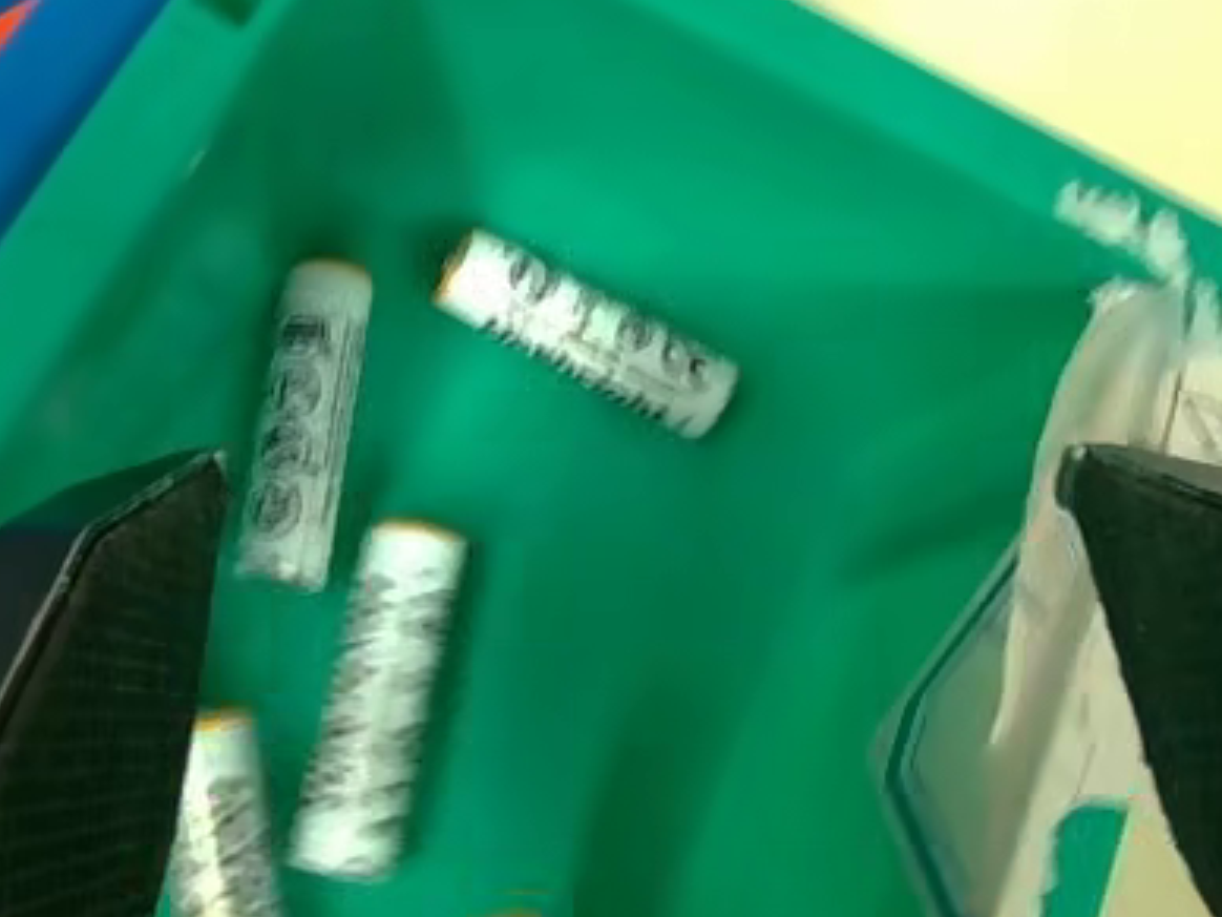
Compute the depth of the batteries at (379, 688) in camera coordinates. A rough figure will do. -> 7 in
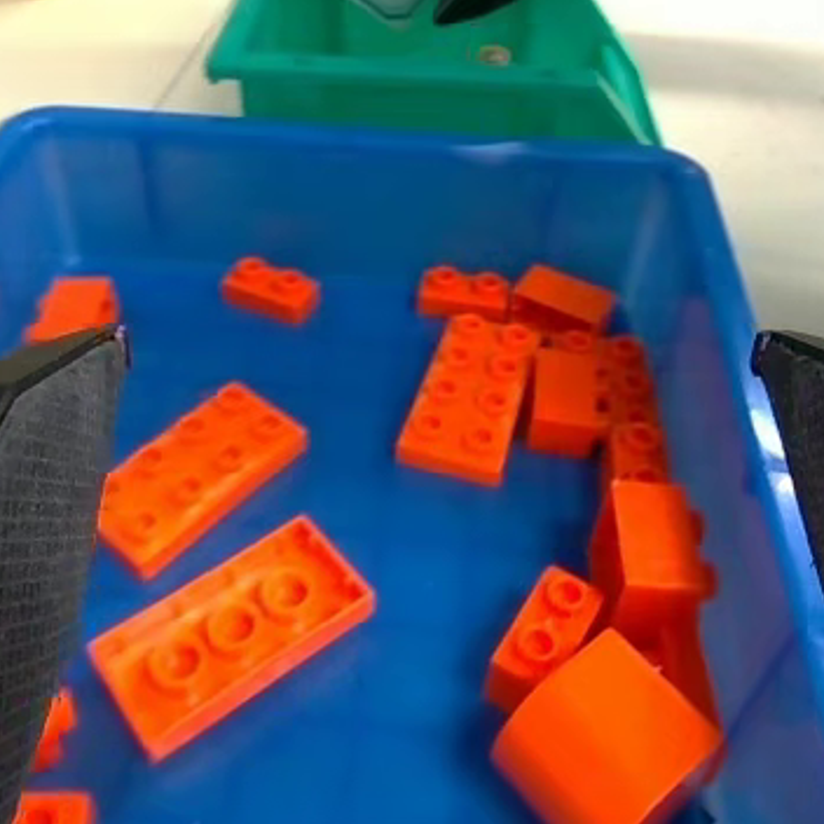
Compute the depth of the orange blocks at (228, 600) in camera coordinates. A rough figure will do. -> 9 in
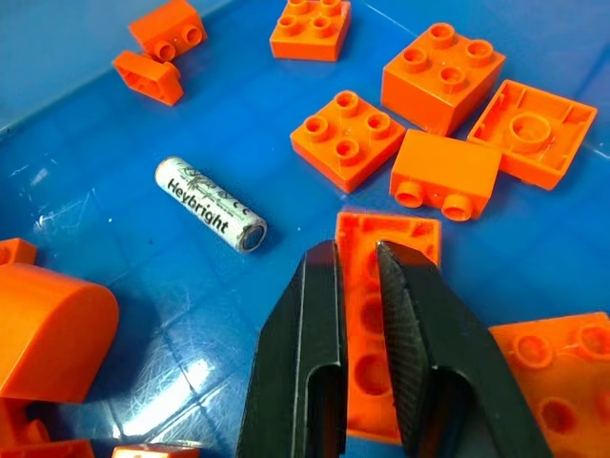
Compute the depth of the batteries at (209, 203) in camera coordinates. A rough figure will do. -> 5 in
